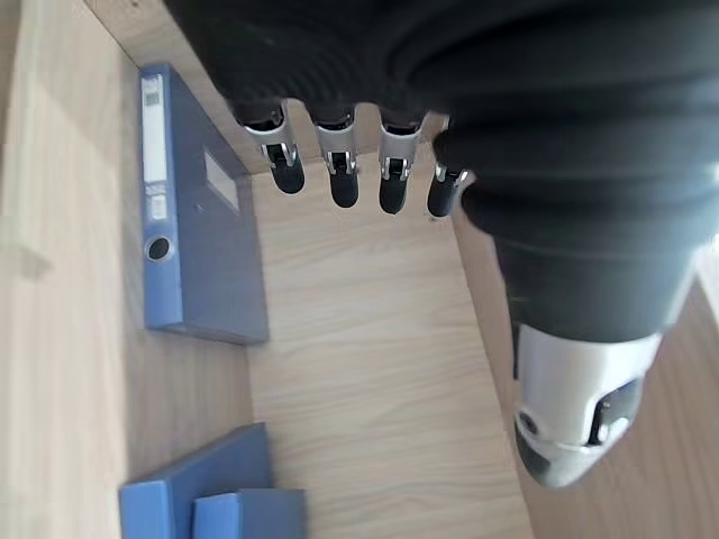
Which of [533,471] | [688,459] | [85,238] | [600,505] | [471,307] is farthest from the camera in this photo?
[471,307]

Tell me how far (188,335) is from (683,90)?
413 millimetres

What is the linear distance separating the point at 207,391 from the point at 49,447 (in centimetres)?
19.9

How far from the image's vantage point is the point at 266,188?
0.611m

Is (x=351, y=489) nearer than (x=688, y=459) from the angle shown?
No

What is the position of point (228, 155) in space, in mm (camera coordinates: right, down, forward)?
(-207, -202, 527)

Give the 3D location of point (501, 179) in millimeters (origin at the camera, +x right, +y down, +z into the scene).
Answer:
(23, -19, 61)

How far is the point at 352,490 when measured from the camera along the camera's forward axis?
0.498 metres

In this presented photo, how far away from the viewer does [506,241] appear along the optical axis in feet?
0.215

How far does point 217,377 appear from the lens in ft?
1.431

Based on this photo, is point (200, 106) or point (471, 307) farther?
point (471, 307)

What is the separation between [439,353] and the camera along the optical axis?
53.6cm

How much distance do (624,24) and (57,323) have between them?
306 millimetres

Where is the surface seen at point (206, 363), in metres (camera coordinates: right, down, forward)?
(-0.190, 0.087, 0.416)

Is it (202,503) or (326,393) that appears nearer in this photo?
(202,503)

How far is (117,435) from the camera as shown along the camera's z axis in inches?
10.35

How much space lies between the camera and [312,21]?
0.061m

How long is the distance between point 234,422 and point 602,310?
1.585 feet

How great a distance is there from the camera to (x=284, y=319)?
1.830ft

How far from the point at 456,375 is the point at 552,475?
1.504ft

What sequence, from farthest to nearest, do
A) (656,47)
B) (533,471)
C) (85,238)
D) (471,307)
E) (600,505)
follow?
1. (471,307)
2. (600,505)
3. (85,238)
4. (533,471)
5. (656,47)

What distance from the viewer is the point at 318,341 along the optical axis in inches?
21.55

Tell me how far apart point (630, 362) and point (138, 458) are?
1.105 ft
